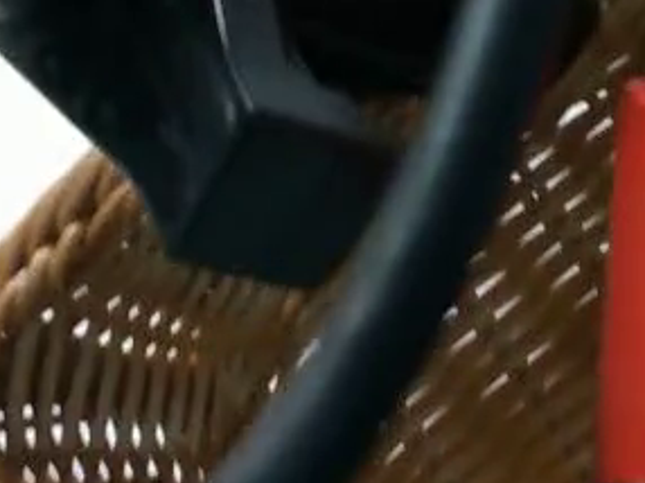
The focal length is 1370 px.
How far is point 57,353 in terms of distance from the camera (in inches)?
9.83

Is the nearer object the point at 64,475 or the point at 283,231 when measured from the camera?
the point at 283,231

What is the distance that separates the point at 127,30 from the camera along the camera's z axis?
0.162m

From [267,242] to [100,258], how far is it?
0.101m

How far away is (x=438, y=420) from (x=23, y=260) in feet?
0.270

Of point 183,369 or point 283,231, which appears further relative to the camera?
point 183,369

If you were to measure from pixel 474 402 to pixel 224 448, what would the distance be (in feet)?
0.168

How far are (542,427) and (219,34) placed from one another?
13.9 cm

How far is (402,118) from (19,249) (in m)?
0.074

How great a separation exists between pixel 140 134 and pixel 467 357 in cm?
12.1

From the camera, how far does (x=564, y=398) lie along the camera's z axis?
10.18 inches

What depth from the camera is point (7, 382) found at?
249 millimetres

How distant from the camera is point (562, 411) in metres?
0.259

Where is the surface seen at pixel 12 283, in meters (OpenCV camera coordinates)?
(-0.053, 0.007, 0.244)

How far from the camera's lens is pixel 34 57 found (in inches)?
6.99

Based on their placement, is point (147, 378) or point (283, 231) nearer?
point (283, 231)

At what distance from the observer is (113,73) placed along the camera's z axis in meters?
0.162

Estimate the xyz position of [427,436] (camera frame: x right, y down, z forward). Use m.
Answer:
(0.020, 0.038, 0.264)

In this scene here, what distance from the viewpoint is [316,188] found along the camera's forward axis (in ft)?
0.483

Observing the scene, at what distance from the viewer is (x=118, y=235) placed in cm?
24.3

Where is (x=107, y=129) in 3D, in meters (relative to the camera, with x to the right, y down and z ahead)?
(-0.025, -0.013, 0.161)
